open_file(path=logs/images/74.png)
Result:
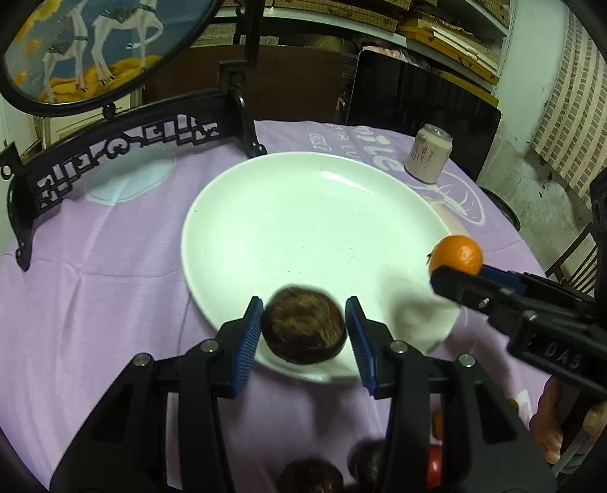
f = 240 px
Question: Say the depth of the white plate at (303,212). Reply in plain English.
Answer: It's 9.7 inches away.

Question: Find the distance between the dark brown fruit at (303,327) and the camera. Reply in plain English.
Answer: The camera is 3.9 inches from the dark brown fruit at (303,327).

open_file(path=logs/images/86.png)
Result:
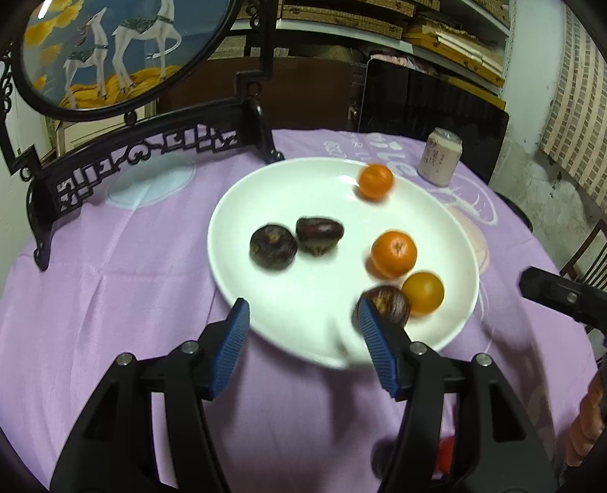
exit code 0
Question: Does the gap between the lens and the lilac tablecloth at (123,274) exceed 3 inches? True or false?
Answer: True.

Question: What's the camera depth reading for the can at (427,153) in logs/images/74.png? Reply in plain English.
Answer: I'd say 12.5 inches.

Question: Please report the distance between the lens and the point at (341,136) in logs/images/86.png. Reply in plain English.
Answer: Approximately 17.1 inches.

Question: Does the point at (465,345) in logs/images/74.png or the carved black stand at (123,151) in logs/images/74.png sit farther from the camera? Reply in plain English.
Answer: the carved black stand at (123,151) in logs/images/74.png

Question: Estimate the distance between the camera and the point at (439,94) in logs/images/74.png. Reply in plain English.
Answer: I'd say 30.9 inches.

